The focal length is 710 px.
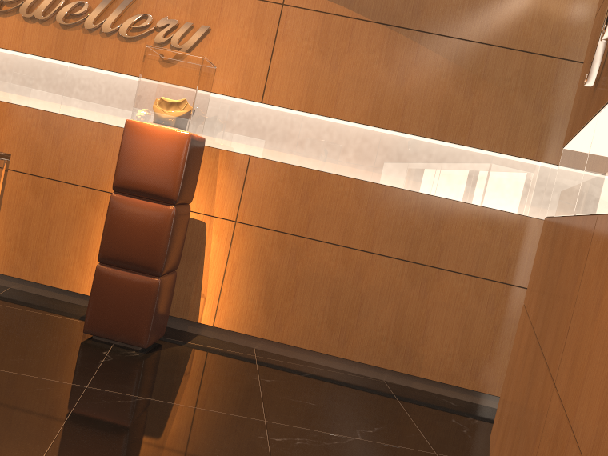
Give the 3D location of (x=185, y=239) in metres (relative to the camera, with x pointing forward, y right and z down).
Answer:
(5.06, -0.85, 0.08)

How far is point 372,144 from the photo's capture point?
17.4ft

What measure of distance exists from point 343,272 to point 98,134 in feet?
7.11

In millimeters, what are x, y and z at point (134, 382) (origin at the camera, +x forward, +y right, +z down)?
(4097, -986, 897)

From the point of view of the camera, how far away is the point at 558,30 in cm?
516

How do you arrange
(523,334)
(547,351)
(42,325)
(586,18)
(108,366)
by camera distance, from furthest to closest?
(586,18), (42,325), (108,366), (523,334), (547,351)

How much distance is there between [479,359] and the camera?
17.4ft

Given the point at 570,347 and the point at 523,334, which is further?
the point at 523,334

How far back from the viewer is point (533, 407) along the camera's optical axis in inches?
98.5

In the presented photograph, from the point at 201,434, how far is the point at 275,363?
1681 millimetres

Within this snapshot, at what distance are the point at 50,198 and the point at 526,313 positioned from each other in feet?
12.0

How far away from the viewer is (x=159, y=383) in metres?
4.17

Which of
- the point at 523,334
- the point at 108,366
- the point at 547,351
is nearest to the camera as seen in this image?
the point at 547,351

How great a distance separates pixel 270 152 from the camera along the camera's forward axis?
17.6 ft

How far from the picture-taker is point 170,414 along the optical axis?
3.73 m

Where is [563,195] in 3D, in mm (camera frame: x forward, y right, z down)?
(3378, 1213, -152)

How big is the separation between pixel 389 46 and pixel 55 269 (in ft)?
10.1

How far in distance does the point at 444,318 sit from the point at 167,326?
2127mm

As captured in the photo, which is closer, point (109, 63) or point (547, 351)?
point (547, 351)

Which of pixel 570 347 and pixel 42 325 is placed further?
pixel 42 325

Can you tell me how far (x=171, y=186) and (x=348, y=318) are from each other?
172 cm

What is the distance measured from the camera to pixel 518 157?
523 centimetres

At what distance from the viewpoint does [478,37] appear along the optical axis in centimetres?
520
